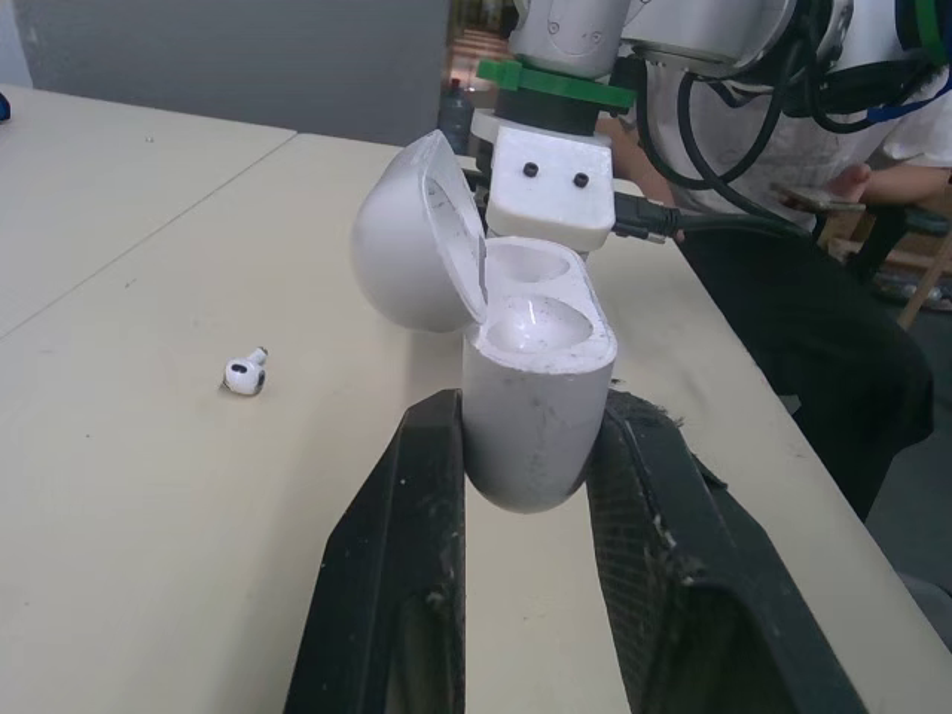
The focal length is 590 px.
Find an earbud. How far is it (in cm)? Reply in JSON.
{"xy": [243, 372], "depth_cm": 25.7}
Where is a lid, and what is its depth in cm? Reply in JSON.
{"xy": [418, 241], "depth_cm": 7.3}
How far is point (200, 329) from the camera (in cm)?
30.4
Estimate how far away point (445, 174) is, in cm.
9.5
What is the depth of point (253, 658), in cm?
16.9
